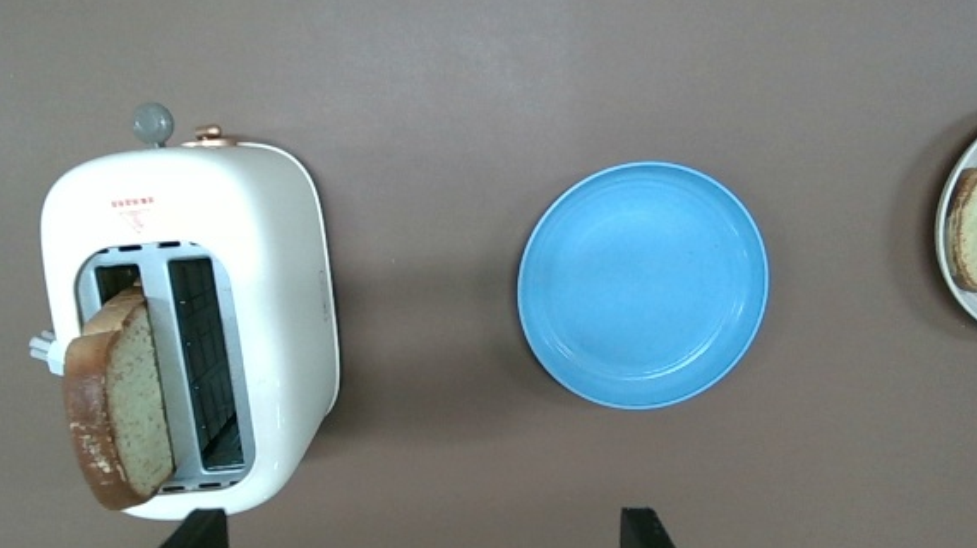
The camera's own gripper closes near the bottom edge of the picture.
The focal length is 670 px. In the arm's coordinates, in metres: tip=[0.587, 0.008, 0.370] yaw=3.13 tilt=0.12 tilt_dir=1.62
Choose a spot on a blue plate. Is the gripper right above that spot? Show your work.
Blue plate: pixel (643, 268)
Going straight down, the gripper lands at: (452, 252)
Error right in the image ≈ 0.154 m
Error up in the image ≈ -0.015 m
Image right, in the arm's axes = (cos(yaw), sin(yaw)) = (cos(3.13), sin(3.13)) = (-1.000, 0.012)
Image up, in the arm's axes = (-sin(yaw), cos(yaw)) = (-0.012, -1.000)
Move = error right · image right + error up · image up = 0.154 · (-1.000, 0.012) + (-0.015) · (-0.012, -1.000) = (-0.154, 0.017) m
Goal = tip + move = (0.587, 0.008) + (-0.154, 0.017) = (0.433, 0.025) m
Distance to move = √((-0.154)² + 0.017²) = 0.155 m
Lined up (within 0.02 m)? 0.155 ≥ 0.02, so no
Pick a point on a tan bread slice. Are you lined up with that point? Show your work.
Tan bread slice: pixel (110, 375)
Going straight down, the gripper lands at: (452, 252)
Error right in the image ≈ -0.169 m
Error up in the image ≈ -0.022 m
Image right, in the arm's axes = (cos(yaw), sin(yaw)) = (cos(3.13), sin(3.13)) = (-1.000, 0.012)
Image up, in the arm's axes = (-sin(yaw), cos(yaw)) = (-0.012, -1.000)
Move = error right · image right + error up · image up = -0.169 · (-1.000, 0.012) + (-0.022) · (-0.012, -1.000) = (0.169, 0.020) m
Goal = tip + move = (0.587, 0.008) + (0.169, 0.020) = (0.756, 0.028) m
Distance to move = √(0.169² + 0.020²) = 0.170 m
Lined up (within 0.02 m)? 0.170 ≥ 0.02, so no
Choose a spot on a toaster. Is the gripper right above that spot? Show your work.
Toaster: pixel (209, 221)
Going straight down, the gripper lands at: (452, 252)
Error right in the image ≈ -0.131 m
Error up in the image ≈ 0.048 m
Image right, in the arm's axes = (cos(yaw), sin(yaw)) = (cos(3.13), sin(3.13)) = (-1.000, 0.012)
Image up, in the arm's axes = (-sin(yaw), cos(yaw)) = (-0.012, -1.000)
Move = error right · image right + error up · image up = -0.131 · (-1.000, 0.012) + 0.048 · (-0.012, -1.000) = (0.130, -0.050) m
Goal = tip + move = (0.587, 0.008) + (0.130, -0.050) = (0.717, -0.042) m
Distance to move = √(0.130² + (-0.050)²) = 0.139 m
Lined up (within 0.02 m)? 0.139 ≥ 0.02, so no
